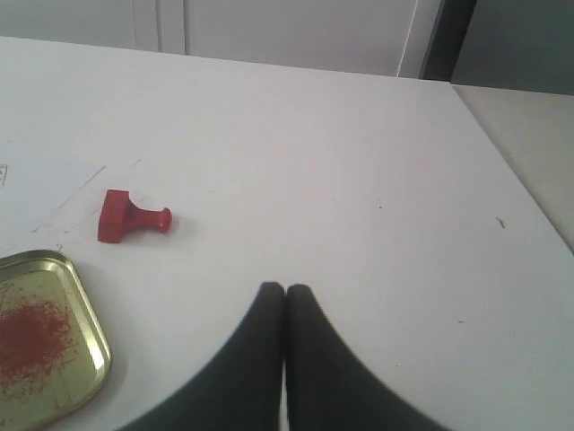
> Let me know the depth of point (160, 272).
~335 mm.
> At what distance from the camera does point (400, 79) appear?
~691 mm.
> Which one is less deep in the scene, point (217, 313) or point (44, 92)?
Point (217, 313).
